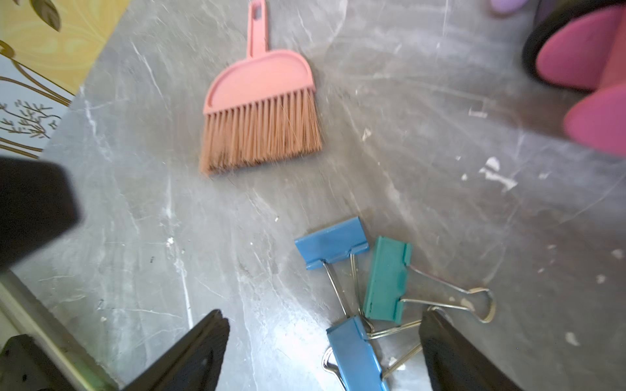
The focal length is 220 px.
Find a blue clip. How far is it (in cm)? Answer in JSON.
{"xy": [329, 245], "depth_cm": 16.8}
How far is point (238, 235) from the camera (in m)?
0.20
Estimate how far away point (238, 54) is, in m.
0.25
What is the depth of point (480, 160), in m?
0.16
